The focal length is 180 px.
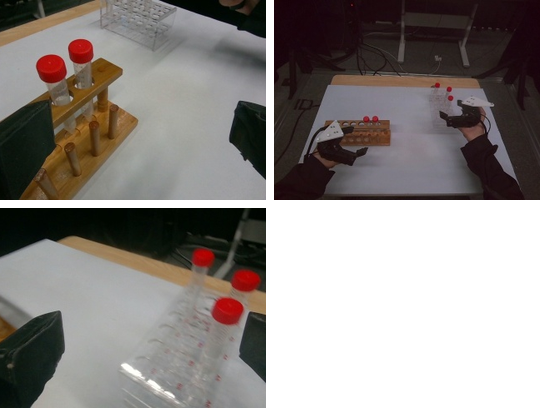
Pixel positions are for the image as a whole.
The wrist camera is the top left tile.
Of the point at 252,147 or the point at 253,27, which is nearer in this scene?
the point at 252,147

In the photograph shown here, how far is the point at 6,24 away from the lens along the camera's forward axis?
1561mm

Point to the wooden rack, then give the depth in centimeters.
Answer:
(90, 125), 16.8 centimeters

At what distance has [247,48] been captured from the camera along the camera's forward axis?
45.3cm

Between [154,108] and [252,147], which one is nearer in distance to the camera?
[252,147]

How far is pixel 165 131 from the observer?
0.859 ft

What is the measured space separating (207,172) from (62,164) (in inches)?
6.82

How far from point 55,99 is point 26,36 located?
1.206 feet

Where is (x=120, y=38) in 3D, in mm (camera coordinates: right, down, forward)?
(-31, -147, 426)

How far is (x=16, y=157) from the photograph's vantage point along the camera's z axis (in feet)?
0.191

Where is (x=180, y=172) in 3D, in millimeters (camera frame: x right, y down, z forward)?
(58, 89, 223)

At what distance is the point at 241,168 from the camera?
23.5 cm

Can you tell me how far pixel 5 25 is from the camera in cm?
155.3

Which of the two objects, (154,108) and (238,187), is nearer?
(238,187)

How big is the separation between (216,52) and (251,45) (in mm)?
114

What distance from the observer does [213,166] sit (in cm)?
23.3

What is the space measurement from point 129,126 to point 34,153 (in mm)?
178

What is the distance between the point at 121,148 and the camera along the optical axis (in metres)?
0.235
